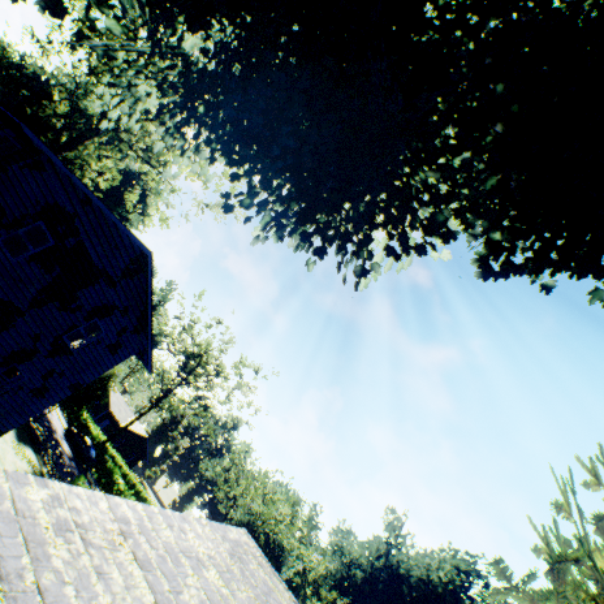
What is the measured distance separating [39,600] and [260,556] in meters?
5.49

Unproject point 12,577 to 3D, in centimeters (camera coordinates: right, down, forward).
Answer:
(-221, 208, 309)

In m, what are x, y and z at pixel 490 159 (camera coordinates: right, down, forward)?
(2.80, -2.17, 6.40)

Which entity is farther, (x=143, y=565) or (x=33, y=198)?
(x=33, y=198)

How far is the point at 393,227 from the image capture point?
19.0 feet

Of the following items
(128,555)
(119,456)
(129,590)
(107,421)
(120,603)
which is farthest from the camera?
(107,421)

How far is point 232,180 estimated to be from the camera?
637cm

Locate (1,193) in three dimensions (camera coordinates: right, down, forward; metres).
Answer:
(-10.04, -3.67, 13.05)

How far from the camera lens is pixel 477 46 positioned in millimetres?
4380

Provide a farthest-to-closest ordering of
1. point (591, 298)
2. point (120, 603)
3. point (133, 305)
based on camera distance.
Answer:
1. point (133, 305)
2. point (591, 298)
3. point (120, 603)

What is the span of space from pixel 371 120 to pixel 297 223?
6.08 feet

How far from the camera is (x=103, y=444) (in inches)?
1795

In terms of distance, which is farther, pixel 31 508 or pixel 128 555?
pixel 128 555

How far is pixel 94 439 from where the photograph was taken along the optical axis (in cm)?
4656

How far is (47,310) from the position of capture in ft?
52.6

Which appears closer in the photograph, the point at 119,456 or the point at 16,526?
the point at 16,526

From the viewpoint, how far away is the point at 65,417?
48547mm

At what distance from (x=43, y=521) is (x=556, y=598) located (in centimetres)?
554

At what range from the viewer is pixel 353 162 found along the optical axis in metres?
6.17

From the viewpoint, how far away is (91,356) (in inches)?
728

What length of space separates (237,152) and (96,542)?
4927mm

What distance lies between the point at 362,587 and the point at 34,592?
7121 centimetres

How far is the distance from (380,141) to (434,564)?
73415 mm
